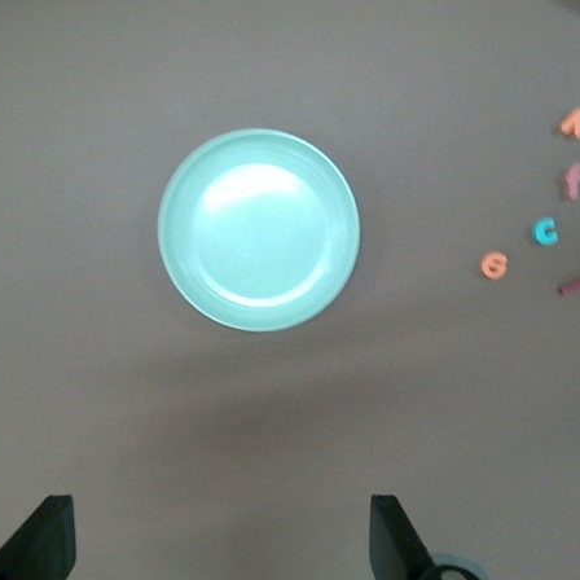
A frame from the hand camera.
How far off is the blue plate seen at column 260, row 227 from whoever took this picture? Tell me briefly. Roughly 51.0 cm from the viewpoint.
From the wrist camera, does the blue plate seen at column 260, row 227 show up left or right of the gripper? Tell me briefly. It's right for the blue plate seen at column 260, row 227.
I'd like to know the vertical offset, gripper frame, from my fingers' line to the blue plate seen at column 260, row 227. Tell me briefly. 12.2 cm up in the tool frame.
